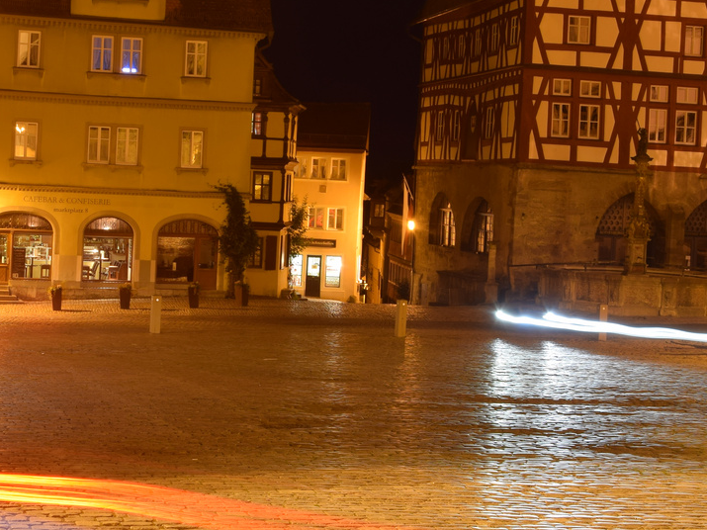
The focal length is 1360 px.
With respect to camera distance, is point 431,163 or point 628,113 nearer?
point 628,113

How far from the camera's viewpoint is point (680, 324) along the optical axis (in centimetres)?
3539

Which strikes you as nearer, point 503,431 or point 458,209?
point 503,431

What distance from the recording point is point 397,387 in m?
18.9

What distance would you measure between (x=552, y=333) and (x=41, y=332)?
11.7m

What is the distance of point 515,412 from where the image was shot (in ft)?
54.6

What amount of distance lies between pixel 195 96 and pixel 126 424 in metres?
29.0

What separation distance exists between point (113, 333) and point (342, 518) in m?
17.8

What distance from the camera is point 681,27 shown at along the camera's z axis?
156 feet

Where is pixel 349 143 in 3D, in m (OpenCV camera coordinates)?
(-0.21, -5.92, 66.69)

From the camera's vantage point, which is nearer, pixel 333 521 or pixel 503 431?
pixel 333 521

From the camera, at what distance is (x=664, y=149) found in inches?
1896

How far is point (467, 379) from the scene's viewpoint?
2041 centimetres

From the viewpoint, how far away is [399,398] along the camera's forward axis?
17.5 m

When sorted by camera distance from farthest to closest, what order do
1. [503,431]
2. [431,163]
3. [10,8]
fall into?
[431,163] → [10,8] → [503,431]

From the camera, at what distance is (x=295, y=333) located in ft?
94.8

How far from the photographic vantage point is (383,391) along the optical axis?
18314mm

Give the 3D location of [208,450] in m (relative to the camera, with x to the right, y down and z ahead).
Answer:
(-1.34, 1.70, 12.61)

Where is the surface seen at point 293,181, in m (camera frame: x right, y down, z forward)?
(-2.88, -3.97, 64.79)

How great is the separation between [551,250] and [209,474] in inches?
1440

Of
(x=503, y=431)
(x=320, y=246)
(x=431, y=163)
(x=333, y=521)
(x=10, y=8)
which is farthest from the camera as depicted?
(x=320, y=246)

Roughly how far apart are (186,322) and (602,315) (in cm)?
936

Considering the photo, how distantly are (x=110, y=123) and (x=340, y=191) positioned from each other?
26.6 m
